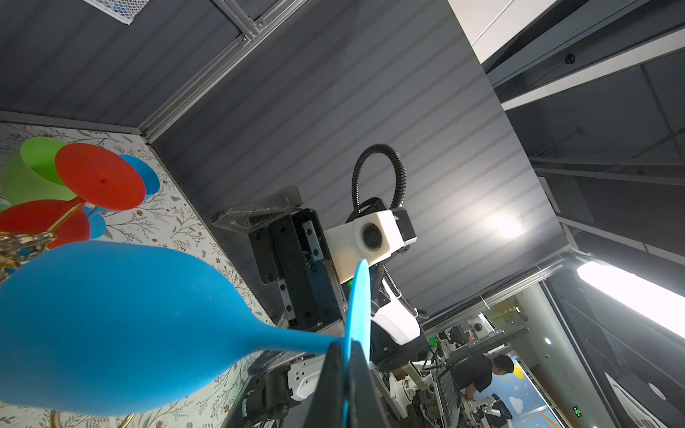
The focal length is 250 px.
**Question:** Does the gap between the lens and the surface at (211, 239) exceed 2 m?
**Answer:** No

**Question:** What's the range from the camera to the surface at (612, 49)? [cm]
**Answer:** 223.6 cm

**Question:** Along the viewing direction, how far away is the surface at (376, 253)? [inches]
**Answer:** 7.9 in

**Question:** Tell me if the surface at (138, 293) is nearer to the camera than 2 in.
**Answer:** No

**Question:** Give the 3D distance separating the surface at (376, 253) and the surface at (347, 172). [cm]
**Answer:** 59.7 cm

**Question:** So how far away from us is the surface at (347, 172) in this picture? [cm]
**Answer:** 77.7 cm

